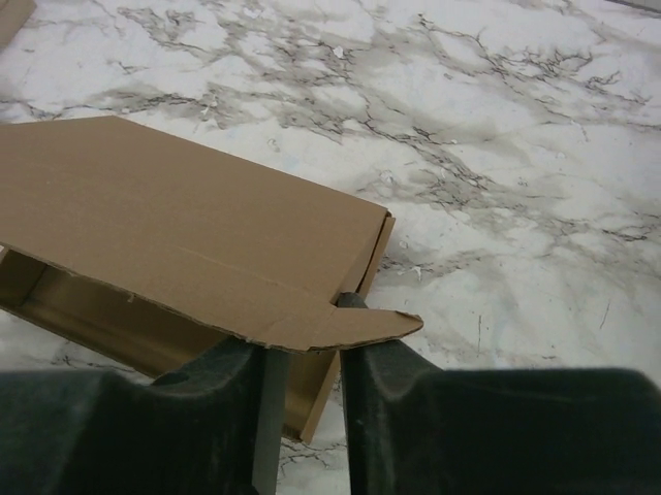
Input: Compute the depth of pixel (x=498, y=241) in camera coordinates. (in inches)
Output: About 10.8 inches.
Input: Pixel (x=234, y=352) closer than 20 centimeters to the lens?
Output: yes
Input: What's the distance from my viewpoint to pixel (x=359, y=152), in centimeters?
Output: Maybe 29.6 centimeters.
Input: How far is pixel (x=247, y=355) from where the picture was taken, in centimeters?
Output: Close to 8.7 centimeters.
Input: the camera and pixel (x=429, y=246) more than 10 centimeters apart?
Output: yes
